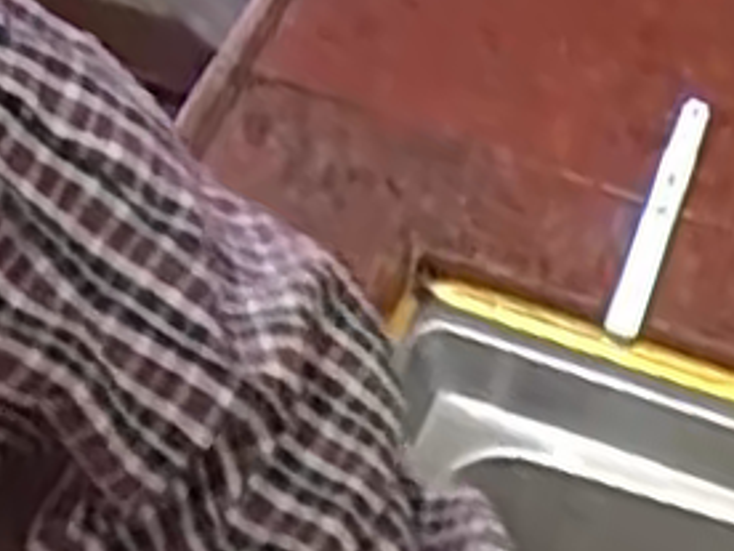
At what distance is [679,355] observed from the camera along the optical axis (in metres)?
0.559

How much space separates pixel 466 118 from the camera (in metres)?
0.624

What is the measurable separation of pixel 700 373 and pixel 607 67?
0.137m

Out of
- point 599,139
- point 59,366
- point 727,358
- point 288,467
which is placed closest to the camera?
point 59,366

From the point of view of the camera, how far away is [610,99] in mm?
630

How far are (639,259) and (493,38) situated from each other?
0.121m

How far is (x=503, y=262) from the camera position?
1.898ft

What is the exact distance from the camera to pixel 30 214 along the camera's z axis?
12.65 inches

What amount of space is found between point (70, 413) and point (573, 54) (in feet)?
1.196

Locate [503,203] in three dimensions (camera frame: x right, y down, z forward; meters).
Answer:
(0.048, -0.025, 0.591)

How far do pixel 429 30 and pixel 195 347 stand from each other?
0.338m

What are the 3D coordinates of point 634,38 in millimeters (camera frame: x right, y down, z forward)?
(101, -89, 633)

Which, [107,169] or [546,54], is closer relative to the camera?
[107,169]

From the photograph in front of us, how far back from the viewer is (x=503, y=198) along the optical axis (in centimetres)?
59.4

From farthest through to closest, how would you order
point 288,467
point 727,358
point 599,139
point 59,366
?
point 599,139, point 727,358, point 288,467, point 59,366

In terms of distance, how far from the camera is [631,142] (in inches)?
24.48

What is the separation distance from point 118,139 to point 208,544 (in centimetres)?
8.5

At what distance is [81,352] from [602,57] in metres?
0.357

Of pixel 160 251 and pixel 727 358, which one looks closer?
pixel 160 251

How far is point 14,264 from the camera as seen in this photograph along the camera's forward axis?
32.1 cm

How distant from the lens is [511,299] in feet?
1.881

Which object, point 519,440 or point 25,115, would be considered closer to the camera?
point 25,115

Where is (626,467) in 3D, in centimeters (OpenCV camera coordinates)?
(8.8, 6.5, 56.9)
